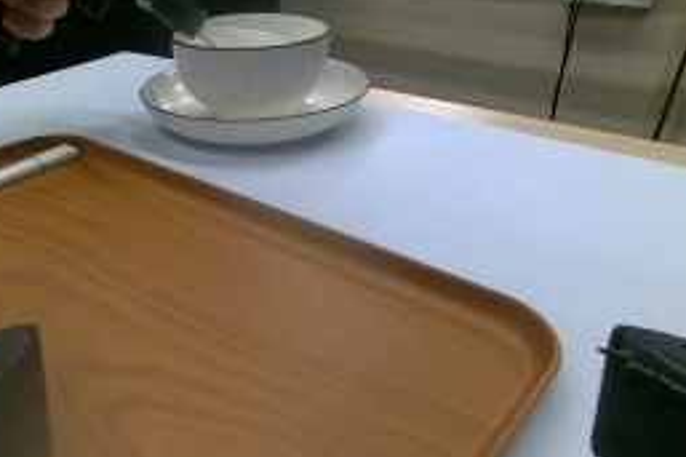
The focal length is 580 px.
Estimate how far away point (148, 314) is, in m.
0.259
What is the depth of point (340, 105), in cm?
40.1
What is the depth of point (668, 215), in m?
0.322
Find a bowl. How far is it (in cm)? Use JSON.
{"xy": [252, 73], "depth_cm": 38.5}
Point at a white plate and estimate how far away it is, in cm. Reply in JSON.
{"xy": [313, 113], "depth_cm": 38.9}
